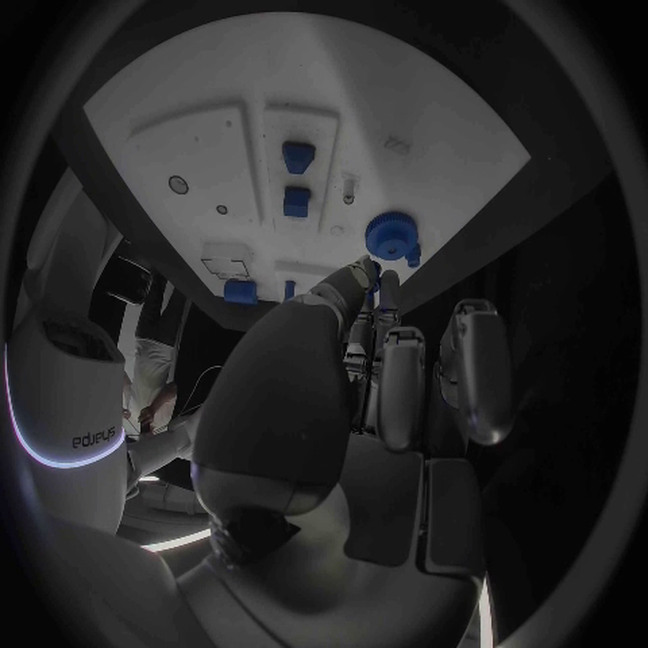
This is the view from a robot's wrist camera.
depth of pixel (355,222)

19 cm

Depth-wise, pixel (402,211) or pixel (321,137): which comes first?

Pixel (321,137)

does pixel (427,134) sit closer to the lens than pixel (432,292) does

Yes

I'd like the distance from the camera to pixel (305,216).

15 cm

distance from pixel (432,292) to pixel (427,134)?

28 cm

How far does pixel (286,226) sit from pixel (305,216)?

4 cm

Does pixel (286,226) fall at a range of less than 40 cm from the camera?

Yes

